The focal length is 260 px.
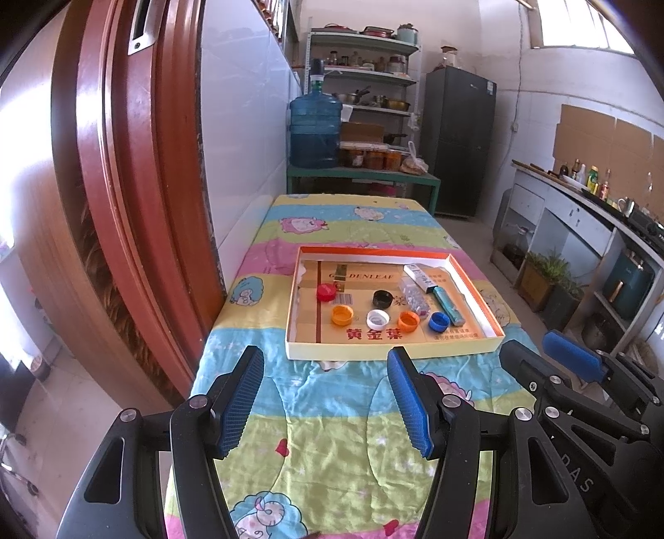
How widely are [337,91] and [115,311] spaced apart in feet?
8.335

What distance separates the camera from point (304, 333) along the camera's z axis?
335 millimetres

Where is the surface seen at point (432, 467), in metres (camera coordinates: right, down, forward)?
(0.104, 0.183, 0.191)

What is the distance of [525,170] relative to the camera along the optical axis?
1077 mm

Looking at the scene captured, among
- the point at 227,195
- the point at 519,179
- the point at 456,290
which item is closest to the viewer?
the point at 227,195

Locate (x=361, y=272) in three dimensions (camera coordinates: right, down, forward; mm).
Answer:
(62, -22, 459)

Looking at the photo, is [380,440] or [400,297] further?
[400,297]

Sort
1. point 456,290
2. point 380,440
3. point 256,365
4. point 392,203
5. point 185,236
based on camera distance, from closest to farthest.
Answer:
1. point 256,365
2. point 380,440
3. point 185,236
4. point 456,290
5. point 392,203

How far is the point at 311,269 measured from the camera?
1.498 ft

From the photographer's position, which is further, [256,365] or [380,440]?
[380,440]

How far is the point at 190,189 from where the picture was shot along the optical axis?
0.263 metres

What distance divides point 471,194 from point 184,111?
2584 mm

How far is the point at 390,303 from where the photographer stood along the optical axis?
379mm

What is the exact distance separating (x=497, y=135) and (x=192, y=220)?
2744 millimetres

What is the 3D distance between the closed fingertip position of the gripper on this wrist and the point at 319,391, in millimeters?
161

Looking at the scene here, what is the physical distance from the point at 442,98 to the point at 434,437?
7.997ft

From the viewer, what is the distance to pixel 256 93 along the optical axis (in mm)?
469

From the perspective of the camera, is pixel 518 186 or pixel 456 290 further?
pixel 518 186

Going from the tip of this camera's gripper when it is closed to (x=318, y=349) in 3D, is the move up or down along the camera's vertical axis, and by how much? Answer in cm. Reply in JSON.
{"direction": "down", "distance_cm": 4.0}

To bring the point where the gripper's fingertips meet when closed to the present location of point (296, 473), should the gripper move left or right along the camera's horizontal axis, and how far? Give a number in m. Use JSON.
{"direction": "left", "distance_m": 0.028}

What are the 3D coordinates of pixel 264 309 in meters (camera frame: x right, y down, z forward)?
(-0.092, 0.038, 0.370)

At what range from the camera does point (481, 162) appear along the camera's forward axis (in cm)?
192.9

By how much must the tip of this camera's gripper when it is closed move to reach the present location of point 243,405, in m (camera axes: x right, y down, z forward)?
(-0.030, 0.009, -0.049)

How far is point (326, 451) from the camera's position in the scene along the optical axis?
211 millimetres

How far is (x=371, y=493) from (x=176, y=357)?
1.136 feet

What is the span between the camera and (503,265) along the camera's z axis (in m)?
1.458

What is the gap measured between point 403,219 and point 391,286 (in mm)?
347
